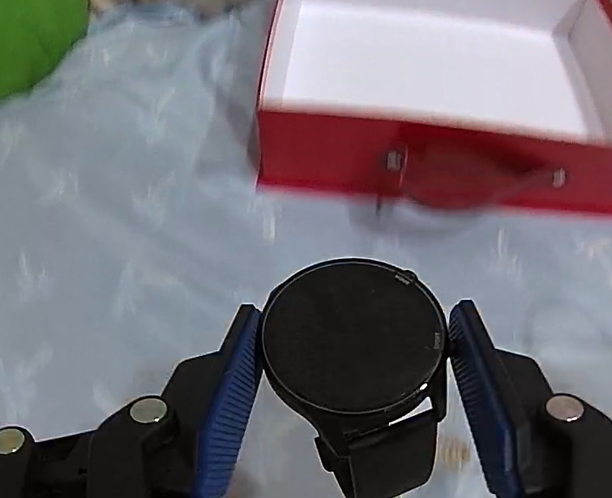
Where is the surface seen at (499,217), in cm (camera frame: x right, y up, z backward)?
(15.2, 2.2, -37.3)

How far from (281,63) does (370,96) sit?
0.285 ft

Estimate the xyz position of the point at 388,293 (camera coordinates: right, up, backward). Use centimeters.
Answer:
(2.0, -1.1, -12.0)

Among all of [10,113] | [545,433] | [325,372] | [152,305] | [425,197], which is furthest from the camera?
[10,113]

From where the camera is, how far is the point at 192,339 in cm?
30.1

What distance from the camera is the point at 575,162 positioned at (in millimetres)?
322

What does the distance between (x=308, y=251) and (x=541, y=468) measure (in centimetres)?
28.5

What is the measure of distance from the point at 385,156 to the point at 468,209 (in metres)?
0.088

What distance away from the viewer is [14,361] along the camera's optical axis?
0.279 m

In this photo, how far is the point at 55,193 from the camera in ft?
1.202

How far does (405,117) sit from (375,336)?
0.222m

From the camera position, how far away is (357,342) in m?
0.113

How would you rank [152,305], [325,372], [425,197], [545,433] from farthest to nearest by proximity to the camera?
[425,197]
[152,305]
[325,372]
[545,433]

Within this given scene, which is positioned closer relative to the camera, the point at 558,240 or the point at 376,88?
the point at 558,240

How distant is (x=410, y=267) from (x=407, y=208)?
56 millimetres

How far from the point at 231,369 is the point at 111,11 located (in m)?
0.569

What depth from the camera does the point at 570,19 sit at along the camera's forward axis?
457 mm

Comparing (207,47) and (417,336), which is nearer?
(417,336)

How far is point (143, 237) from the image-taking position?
1.140 feet

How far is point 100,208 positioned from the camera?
360 millimetres

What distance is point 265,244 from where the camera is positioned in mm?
351

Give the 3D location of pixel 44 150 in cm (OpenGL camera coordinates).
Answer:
(-23.5, 8.0, -39.7)

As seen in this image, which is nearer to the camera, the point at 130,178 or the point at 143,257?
the point at 143,257
